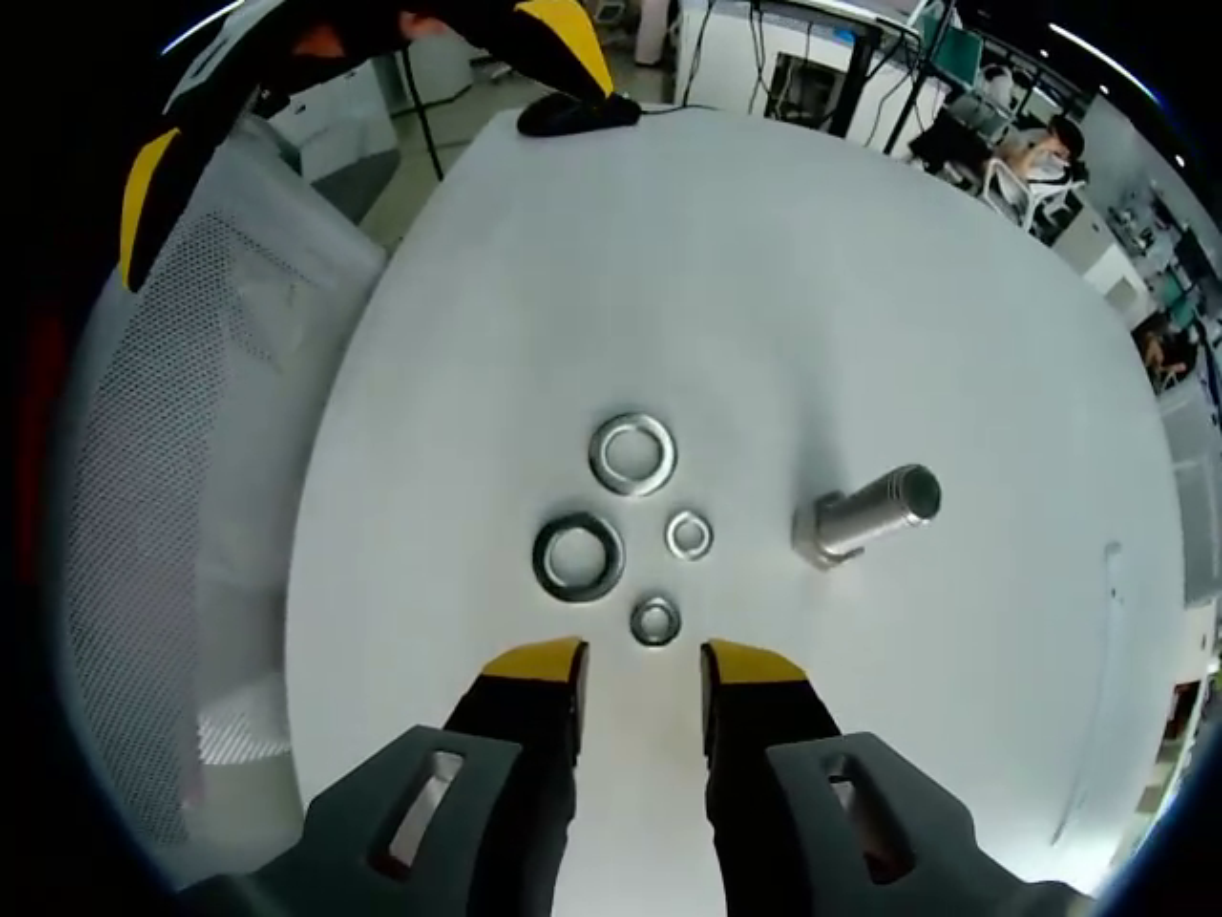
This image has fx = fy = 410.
Question: Is the large silver bolt or the small washer @ [684, 516] the nearer one?
Answer: The large silver bolt.

Question: How wide does the small washer @ [684, 516] measure?
Answer: 20 mm.

